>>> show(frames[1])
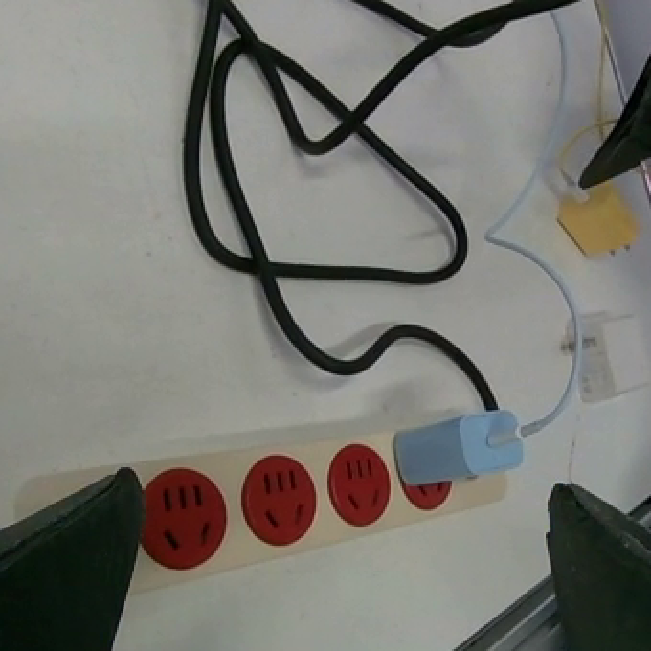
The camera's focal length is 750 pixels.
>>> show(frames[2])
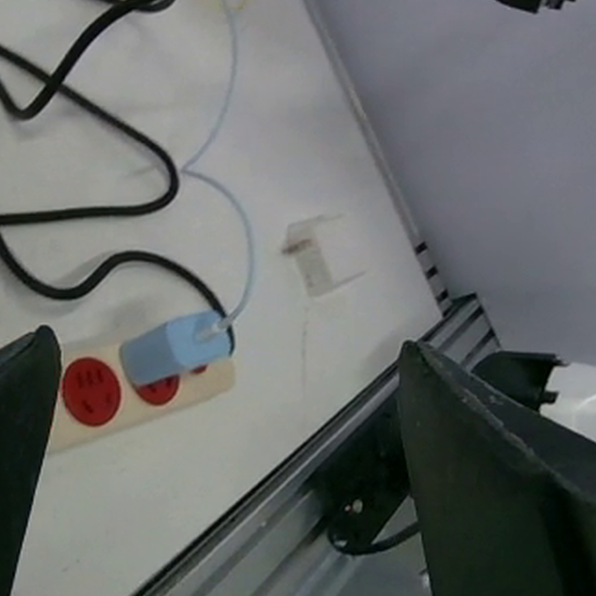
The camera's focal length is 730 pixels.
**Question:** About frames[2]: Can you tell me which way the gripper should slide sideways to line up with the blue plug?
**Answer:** left

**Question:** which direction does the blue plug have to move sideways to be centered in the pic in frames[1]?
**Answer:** left

